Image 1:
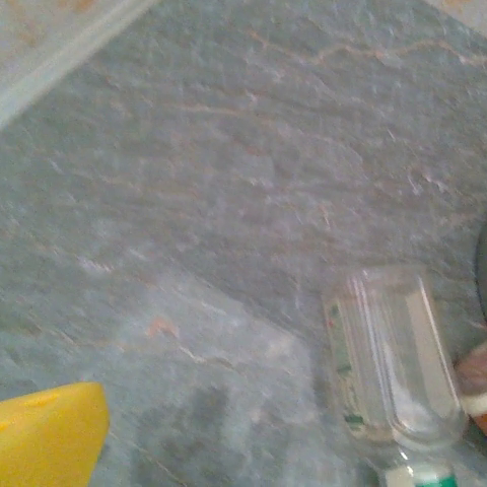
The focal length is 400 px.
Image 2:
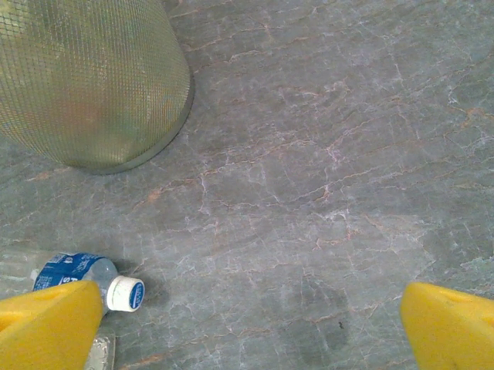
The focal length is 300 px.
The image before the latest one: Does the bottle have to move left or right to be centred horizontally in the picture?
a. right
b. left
b
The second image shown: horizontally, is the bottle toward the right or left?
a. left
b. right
a
